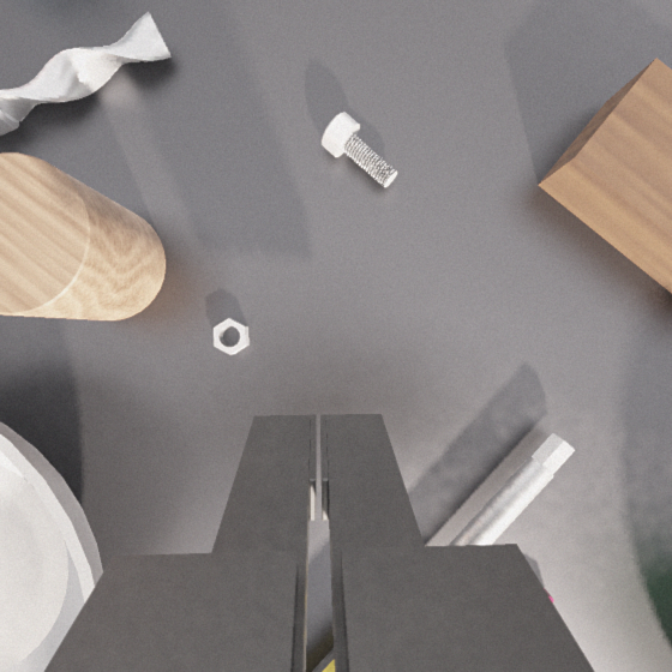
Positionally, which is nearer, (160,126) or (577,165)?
(577,165)

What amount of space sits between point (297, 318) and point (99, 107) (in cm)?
9.2

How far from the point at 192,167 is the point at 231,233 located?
24 mm

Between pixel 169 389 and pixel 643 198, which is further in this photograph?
pixel 169 389

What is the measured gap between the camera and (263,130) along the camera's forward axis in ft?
0.432

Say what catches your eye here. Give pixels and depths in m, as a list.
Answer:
- cylinder (71, 247): 0.092 m
- bolt (348, 143): 0.123 m
- nut (220, 336): 0.129 m

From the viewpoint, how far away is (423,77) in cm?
13.1

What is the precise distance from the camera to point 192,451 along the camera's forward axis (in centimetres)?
13.2

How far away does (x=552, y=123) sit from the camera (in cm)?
13.1

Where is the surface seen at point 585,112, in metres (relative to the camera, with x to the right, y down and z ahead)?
(0.079, -0.071, 0.131)

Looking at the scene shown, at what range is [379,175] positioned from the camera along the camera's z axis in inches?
4.87

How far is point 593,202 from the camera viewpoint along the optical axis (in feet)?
0.394

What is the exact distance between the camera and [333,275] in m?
0.132

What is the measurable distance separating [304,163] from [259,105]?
0.077ft

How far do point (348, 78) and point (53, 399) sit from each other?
0.139 meters

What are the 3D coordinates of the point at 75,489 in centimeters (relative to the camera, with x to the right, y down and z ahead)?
(-8.4, 4.9, 13.3)

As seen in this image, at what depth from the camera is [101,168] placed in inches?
5.20
